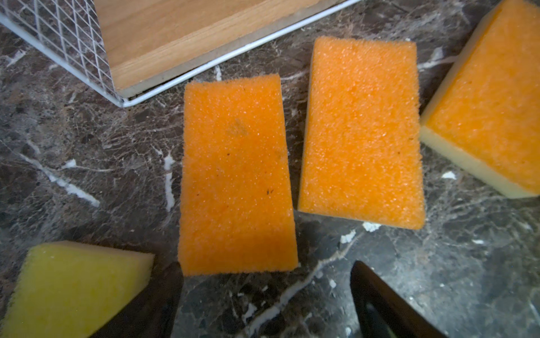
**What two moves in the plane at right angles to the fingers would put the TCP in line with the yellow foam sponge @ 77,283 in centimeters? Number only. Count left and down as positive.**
+10.7, +1.9

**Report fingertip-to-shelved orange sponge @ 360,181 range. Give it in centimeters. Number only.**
7.3

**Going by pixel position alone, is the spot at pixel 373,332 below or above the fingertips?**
below

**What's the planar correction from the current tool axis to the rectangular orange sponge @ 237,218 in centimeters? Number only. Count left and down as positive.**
+1.5, -0.9

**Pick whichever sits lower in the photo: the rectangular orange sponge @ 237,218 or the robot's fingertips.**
the robot's fingertips

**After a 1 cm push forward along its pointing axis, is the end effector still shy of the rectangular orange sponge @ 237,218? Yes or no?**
yes

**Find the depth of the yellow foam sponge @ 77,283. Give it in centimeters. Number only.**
10.9

